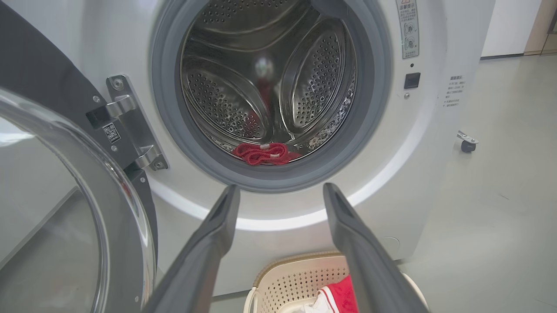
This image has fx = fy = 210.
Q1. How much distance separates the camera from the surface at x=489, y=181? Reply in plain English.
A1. The camera sees the surface at x=489, y=181 at a depth of 27.7 inches.

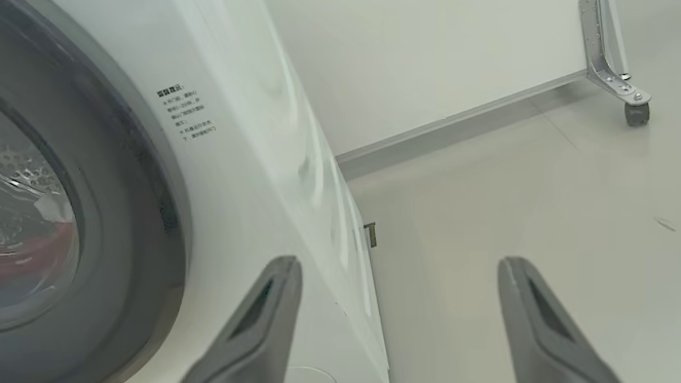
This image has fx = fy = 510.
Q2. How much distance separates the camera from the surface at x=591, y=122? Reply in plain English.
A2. The camera sees the surface at x=591, y=122 at a depth of 37.6 inches.

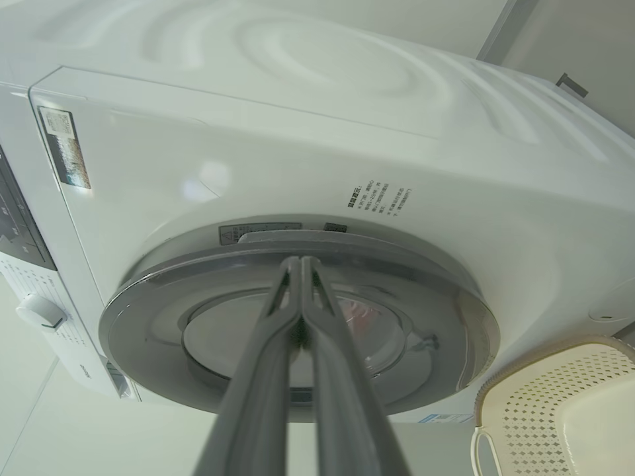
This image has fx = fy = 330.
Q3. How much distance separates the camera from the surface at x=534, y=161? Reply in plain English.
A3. The camera sees the surface at x=534, y=161 at a depth of 10.0 inches.

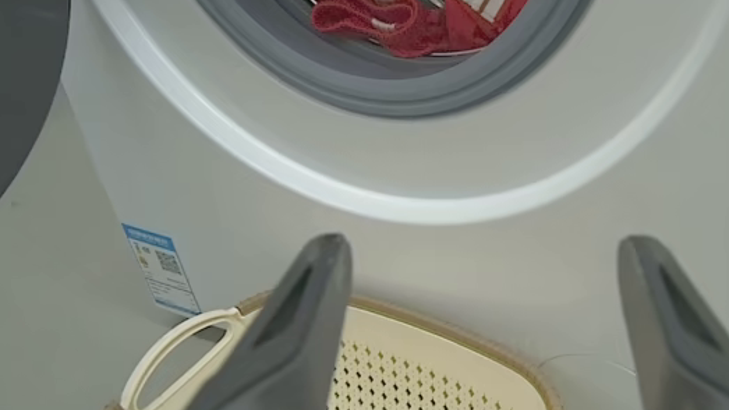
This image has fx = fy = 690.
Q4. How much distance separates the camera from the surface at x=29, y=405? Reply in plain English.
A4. The camera sees the surface at x=29, y=405 at a depth of 25.7 inches.

